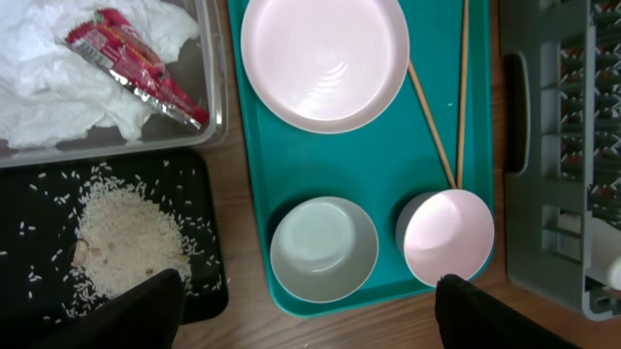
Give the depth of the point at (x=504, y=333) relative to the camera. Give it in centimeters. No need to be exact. 6 cm
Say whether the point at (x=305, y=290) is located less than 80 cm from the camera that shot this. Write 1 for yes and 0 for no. 1
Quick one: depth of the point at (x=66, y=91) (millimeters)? 293 mm
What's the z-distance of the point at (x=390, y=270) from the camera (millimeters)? 411 mm
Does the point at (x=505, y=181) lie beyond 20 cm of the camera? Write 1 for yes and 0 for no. 1
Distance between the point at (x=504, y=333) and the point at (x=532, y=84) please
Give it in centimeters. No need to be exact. 40 cm
